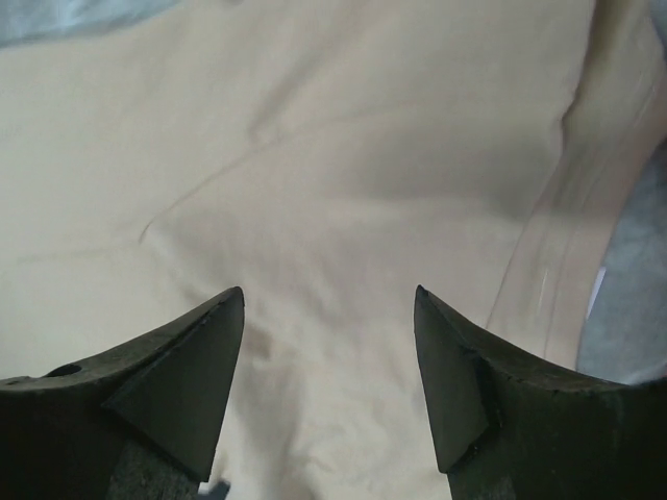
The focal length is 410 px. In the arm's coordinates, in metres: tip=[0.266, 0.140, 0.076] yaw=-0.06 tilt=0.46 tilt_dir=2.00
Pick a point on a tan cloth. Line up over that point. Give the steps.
Tan cloth: pixel (325, 156)
Spot straight below the gripper: (362, 226)
Offset right in the picture ≈ -0.018 m
Offset up in the picture ≈ 0.034 m
Picture right, in the arm's axes = (cos(yaw), sin(yaw)) = (cos(-0.06), sin(-0.06)) = (0.998, -0.060)
Picture up, in the arm's axes = (-sin(yaw), cos(yaw)) = (0.060, 0.998)
Move = offset right · picture right + offset up · picture up = -0.018 · (0.998, -0.060) + 0.034 · (0.060, 0.998) = (-0.016, 0.035) m
Target = tip + move = (0.266, 0.140) + (-0.016, 0.035) = (0.250, 0.175) m
Length of the move = √((-0.016)² + 0.035²) = 0.038 m
Already lined up (within 0.02 m)? 0.038 ≥ 0.02, so no
